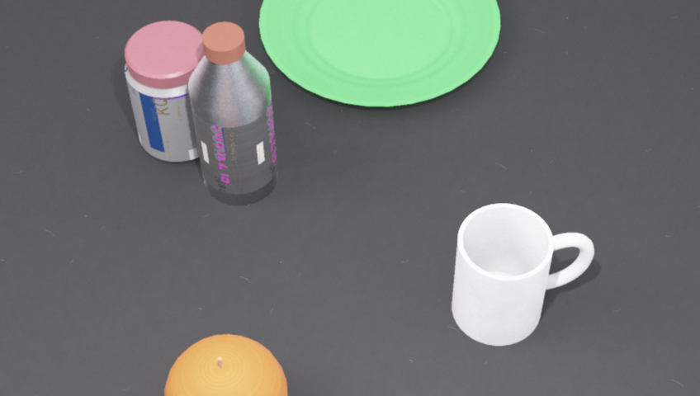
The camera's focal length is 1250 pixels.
How far from the camera would you say the jar at (x=163, y=87) is? Tell me briefly. 948 mm from the camera.
The bottle at (x=233, y=119) closer than 660 mm to the lens? Reply YES or NO. NO
How far off is the spot at pixel (x=602, y=218) from whoever took this picture? Tell me briefly. I'd say 979 mm.
Estimate depth: the mug at (x=508, y=254). Tell me briefly. Close to 924 mm.
Along the viewing direction, how far away is the spot at pixel (x=578, y=230)? Tell me briefly. About 971 mm from the camera.
From where this photo was taken, how far away is the spot at pixel (x=261, y=372)? Tell me briefly. It's 816 mm away.
What's the camera's distance to the spot at pixel (x=557, y=61)? Tell me briefly. Maybe 1086 mm.
Depth estimate for the spot at pixel (x=221, y=35), please. Tell me briefly. Roughly 888 mm.
